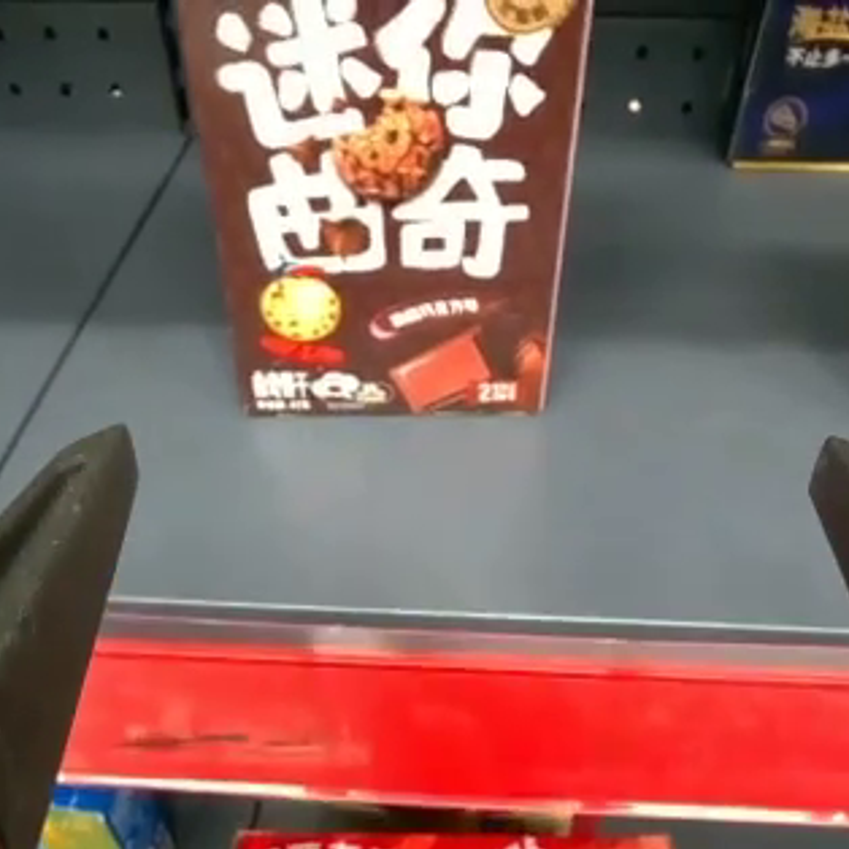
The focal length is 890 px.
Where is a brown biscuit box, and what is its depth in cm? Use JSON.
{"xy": [382, 106], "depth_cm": 20.3}
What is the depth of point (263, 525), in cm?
23.4
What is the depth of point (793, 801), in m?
0.22
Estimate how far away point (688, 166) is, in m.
0.39
